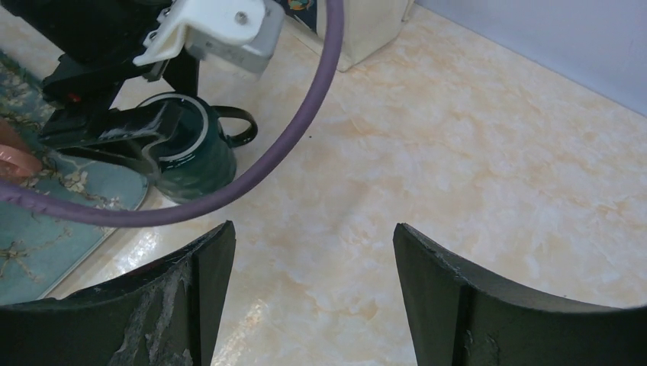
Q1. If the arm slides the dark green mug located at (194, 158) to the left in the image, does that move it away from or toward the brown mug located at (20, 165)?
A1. Toward.

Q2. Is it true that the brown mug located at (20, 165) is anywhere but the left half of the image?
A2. No.

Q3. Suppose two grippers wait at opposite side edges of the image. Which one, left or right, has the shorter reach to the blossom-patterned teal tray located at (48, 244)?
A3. Left.

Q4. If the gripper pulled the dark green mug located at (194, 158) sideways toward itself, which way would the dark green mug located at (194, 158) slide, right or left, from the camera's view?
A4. Right.

